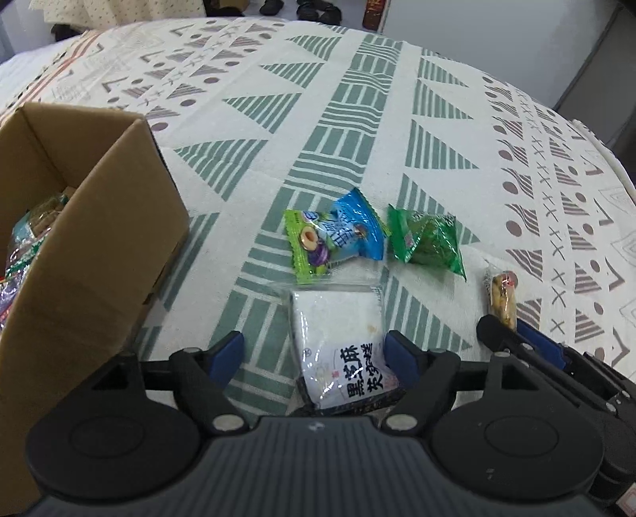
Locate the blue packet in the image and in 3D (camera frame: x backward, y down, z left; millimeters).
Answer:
(342, 239), at (-167, -14, -15)

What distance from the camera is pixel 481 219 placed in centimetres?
20.7

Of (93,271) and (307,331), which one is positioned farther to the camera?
(307,331)

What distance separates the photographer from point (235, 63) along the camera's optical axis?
0.285 metres

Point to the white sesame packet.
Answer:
(342,342)

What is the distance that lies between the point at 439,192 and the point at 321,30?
318mm

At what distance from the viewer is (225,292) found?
6.62 inches

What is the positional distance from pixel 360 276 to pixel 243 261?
72 millimetres

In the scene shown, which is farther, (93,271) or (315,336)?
(315,336)

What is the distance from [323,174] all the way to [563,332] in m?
0.235

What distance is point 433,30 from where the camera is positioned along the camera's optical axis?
929 mm

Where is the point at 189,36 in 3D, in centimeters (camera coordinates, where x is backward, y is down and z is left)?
(-32.6, -35.5, 19.7)

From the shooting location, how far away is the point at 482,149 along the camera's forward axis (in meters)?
0.242

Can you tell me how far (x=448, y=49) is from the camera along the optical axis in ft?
3.228

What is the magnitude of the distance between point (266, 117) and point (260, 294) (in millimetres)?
164

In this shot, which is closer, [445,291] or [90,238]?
[90,238]

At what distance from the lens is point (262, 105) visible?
0.812 feet

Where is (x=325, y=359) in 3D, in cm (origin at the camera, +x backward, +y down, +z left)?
(-13.0, 4.3, -0.5)

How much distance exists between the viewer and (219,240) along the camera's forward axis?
0.597 feet
